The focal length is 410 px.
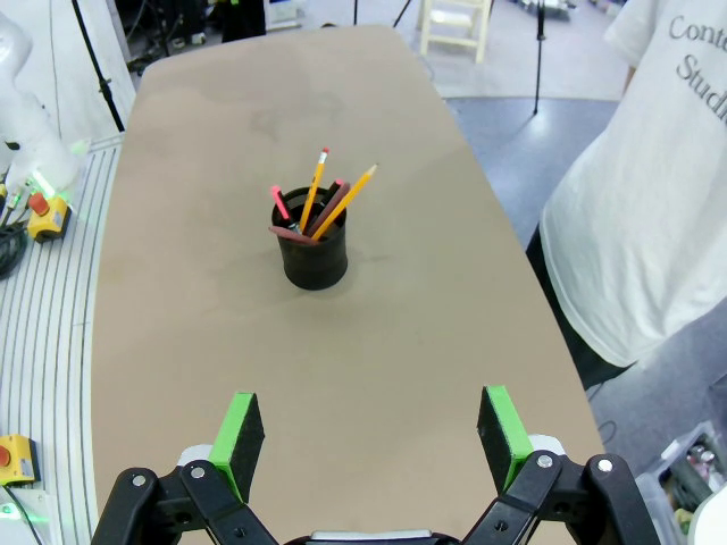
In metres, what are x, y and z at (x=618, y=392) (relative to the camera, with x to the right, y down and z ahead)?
(1.000, 0.433, 1.364)

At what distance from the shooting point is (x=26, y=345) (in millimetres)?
588

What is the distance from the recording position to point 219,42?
2.505m

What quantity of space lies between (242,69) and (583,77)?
2.819 m

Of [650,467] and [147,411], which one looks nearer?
[147,411]

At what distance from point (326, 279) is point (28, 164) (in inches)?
29.23

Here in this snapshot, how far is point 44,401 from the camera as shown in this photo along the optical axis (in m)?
0.542

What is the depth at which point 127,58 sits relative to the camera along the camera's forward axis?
245.2 cm

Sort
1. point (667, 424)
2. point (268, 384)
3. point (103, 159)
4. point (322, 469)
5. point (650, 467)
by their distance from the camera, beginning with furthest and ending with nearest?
point (667, 424), point (650, 467), point (103, 159), point (268, 384), point (322, 469)

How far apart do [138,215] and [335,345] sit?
1.218 feet

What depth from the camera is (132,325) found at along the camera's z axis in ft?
1.564

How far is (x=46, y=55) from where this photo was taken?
110.3 centimetres

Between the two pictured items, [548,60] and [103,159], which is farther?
[548,60]

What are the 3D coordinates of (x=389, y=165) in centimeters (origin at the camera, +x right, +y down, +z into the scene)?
(4.0, -18.0, 62.1)

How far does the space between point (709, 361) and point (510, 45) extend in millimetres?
2557

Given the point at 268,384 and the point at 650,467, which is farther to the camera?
the point at 650,467

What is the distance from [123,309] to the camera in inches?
19.18

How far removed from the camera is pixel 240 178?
0.601m

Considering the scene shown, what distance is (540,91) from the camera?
2.359 metres

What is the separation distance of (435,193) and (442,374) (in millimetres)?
271

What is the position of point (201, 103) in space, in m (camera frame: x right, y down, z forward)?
(-0.309, -0.341, 0.701)

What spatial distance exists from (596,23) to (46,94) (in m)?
4.687

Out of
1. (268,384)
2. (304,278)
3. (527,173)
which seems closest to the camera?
(268,384)
